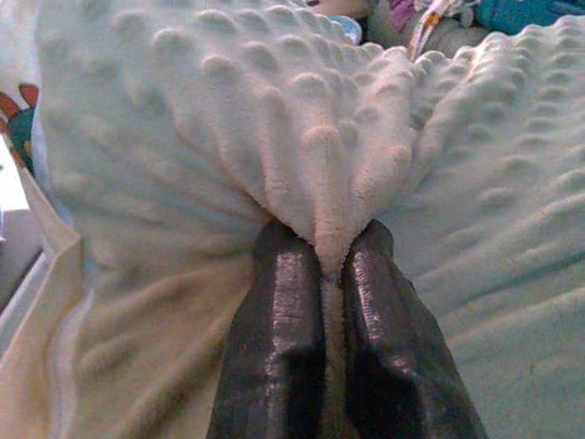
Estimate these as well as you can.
(1) Could you estimate how far pixel (333, 85) is from the camera?
1: 4.4 inches 2: 2.2 inches 3: 8.9 inches
Solution: 1
(2) Give me the range from the camera to pixel (409, 87).
1: 5.1 inches 2: 1.2 inches 3: 2.4 inches
Solution: 1
(3) Distance from camera: which is greater, pixel (524, 83) or pixel (45, 415)?
1: pixel (524, 83) 2: pixel (45, 415)
Solution: 1
(4) Measure how far pixel (102, 372) and pixel (45, 415) are from each other. Report lengths in inches.
Solution: 0.6 inches
(5) Which one is deeper in the image, pixel (102, 372) or pixel (308, 50)?
1: pixel (308, 50) 2: pixel (102, 372)
Solution: 1
(6) At what distance from the camera does pixel (405, 156) appear?
1: 2.7 inches 2: 3.9 inches
Solution: 2
